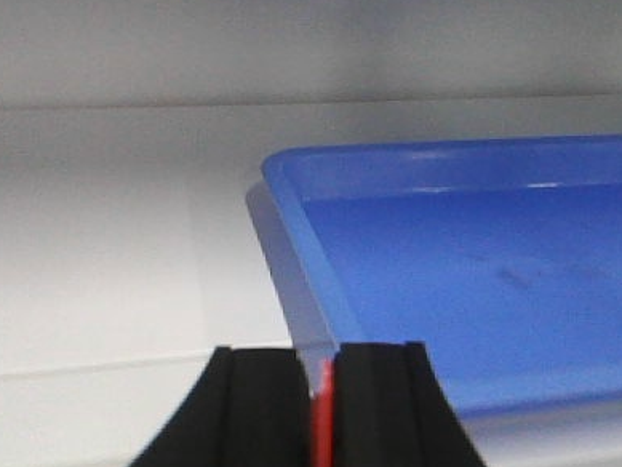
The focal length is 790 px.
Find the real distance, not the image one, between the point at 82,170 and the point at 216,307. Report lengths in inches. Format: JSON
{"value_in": 7.8}
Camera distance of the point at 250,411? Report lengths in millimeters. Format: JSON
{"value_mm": 101}
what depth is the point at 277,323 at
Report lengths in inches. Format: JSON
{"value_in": 15.3}
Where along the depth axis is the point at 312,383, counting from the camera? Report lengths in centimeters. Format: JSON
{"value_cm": 33.3}
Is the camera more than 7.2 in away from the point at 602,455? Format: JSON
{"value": true}
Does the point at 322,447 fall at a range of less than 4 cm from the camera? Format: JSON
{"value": false}
